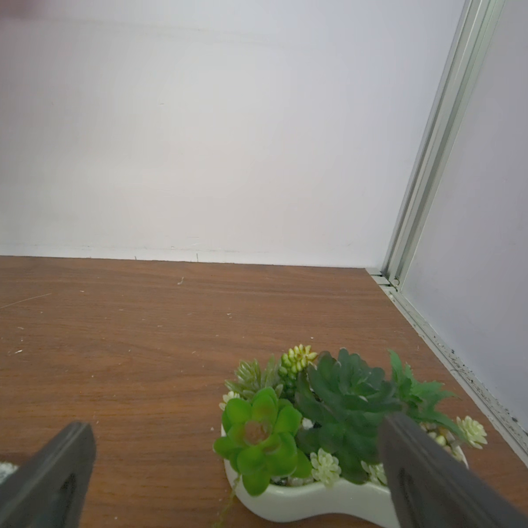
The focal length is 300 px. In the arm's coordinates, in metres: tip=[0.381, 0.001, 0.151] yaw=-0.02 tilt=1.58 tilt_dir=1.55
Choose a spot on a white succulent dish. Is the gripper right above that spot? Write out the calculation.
White succulent dish: at (293, 503)
Where the gripper would land: below the image
Gap right in the image ~ 0.040 m
Gap up in the image ~ 0.034 m
Image right, in the arm's axes = (cos(yaw), sin(yaw)) = (cos(-0.02), sin(-0.02)) = (1.000, -0.020)
Image up, in the arm's axes = (-sin(yaw), cos(yaw)) = (0.020, 1.000)
Move = gap right * image right + gap up * image up = 0.040 * (1.000, -0.020) + 0.034 * (0.020, 1.000) = (0.041, 0.033) m
New position = tip + move = (0.381, 0.001) + (0.041, 0.033) = (0.422, 0.034) m
Distance to move = sqrt(0.041**2 + 0.033**2) = 0.053 m
Lined up (within 0.02 m)? 0.053 >= 0.02, so no
